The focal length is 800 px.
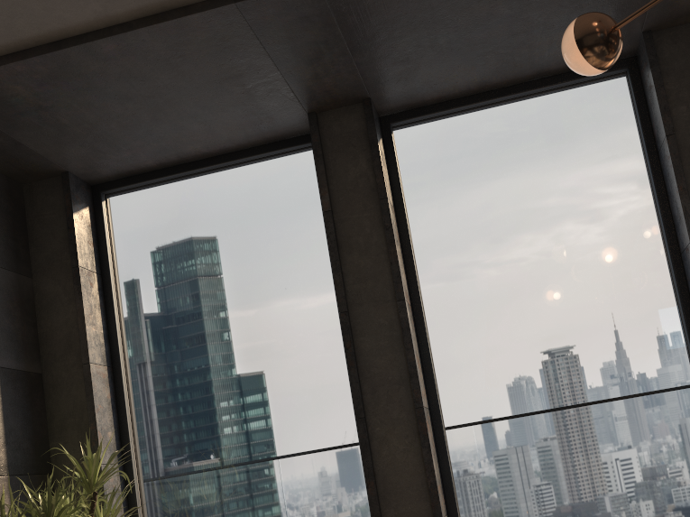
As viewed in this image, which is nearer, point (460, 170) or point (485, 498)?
point (485, 498)

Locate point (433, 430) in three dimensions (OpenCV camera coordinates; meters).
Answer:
(0.50, 0.98, 4.45)

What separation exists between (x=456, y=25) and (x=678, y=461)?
8.43 ft

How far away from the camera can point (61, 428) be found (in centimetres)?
472

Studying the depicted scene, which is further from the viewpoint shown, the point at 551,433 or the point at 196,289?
the point at 196,289

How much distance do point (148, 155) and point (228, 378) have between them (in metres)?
1.44

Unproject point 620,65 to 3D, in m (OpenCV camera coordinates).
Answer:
(1.59, -1.11, 4.70)

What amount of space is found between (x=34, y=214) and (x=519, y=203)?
2.96m

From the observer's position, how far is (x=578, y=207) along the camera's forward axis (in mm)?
4603

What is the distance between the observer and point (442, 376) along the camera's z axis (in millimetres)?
4548

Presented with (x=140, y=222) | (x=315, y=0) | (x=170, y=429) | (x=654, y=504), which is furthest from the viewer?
(x=140, y=222)

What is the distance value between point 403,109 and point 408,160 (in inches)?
12.0

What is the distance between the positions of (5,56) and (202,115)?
41.9 inches

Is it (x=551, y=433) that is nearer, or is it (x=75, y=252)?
(x=551, y=433)

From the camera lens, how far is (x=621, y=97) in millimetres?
4699

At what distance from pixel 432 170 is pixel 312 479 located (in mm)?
1976

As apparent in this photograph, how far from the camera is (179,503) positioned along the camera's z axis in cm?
473

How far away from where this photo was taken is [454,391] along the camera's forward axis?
4514 mm

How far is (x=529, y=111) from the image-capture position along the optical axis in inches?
189

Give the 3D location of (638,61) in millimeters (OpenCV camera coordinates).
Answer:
(1686, -1123, 4670)

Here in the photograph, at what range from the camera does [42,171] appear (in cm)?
503

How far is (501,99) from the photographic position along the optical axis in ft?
15.9

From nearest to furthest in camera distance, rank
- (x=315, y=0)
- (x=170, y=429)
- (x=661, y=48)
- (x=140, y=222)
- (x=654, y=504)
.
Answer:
(x=315, y=0) → (x=654, y=504) → (x=661, y=48) → (x=170, y=429) → (x=140, y=222)
